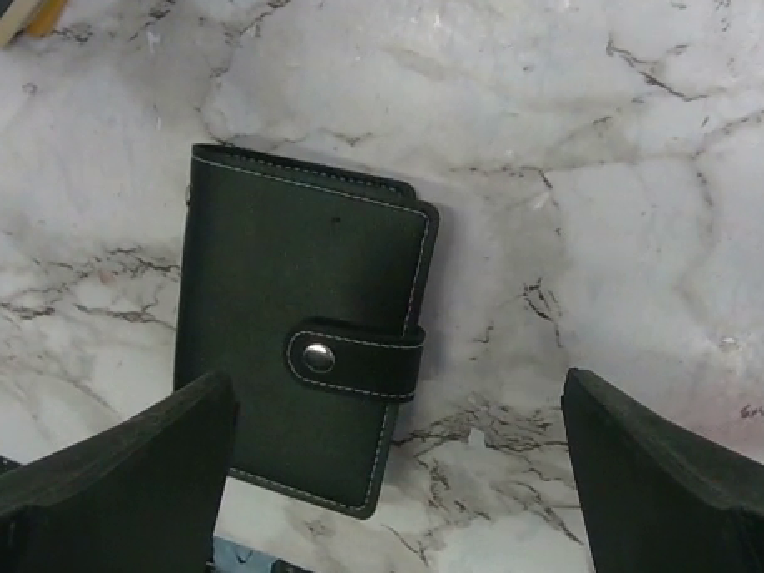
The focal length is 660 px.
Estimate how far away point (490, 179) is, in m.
0.19
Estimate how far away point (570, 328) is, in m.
0.20
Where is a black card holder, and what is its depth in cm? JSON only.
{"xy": [307, 255], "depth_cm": 19.4}
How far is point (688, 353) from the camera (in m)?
0.19
